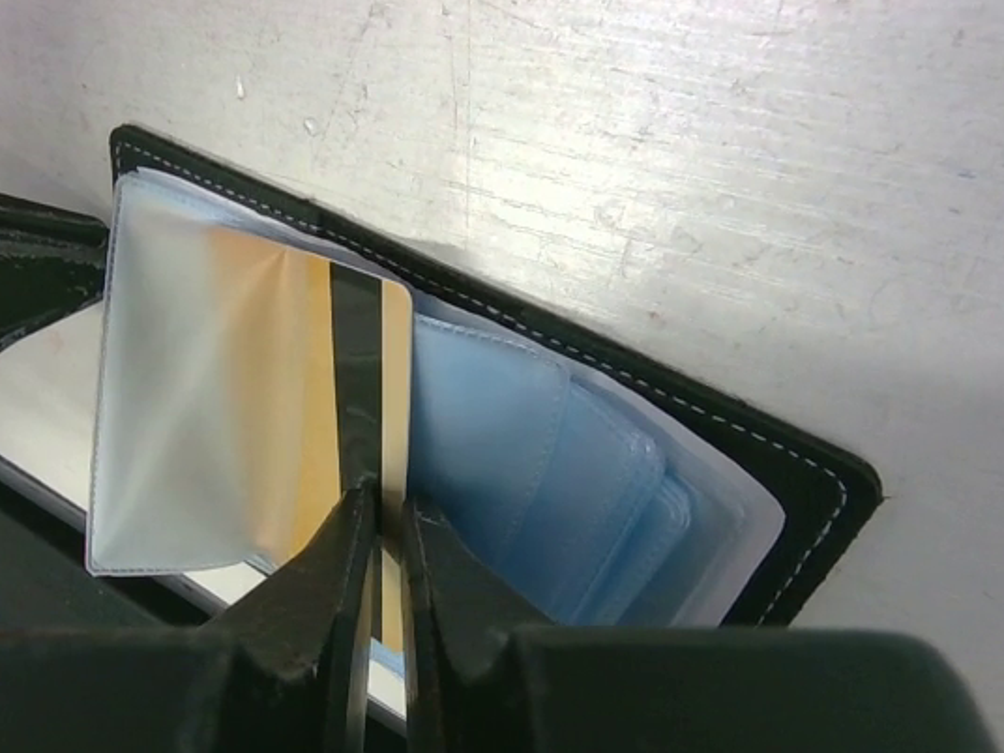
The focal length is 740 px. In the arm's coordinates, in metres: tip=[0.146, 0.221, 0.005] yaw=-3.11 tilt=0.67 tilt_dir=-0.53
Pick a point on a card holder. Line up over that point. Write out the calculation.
Card holder: at (825, 489)
Spot straight below the gripper: (411, 485)
Offset right in the image ≈ 0.072 m
Offset up in the image ≈ 0.029 m
Image right, in the arm's axes = (cos(yaw), sin(yaw)) = (cos(-3.11), sin(-3.11)) = (-1.000, -0.032)
Image up, in the arm's axes = (-sin(yaw), cos(yaw)) = (0.032, -1.000)
Move = offset right × image right + offset up × image up = 0.072 × (-1.000, -0.032) + 0.029 × (0.032, -1.000) = (-0.071, -0.031) m
Target = tip + move = (0.146, 0.221) + (-0.071, -0.031) = (0.075, 0.190) m
Distance to move = √((-0.071)² + (-0.031)²) = 0.077 m
Lined up before moving (within 0.02 m)? 0.077 ≥ 0.02, so no
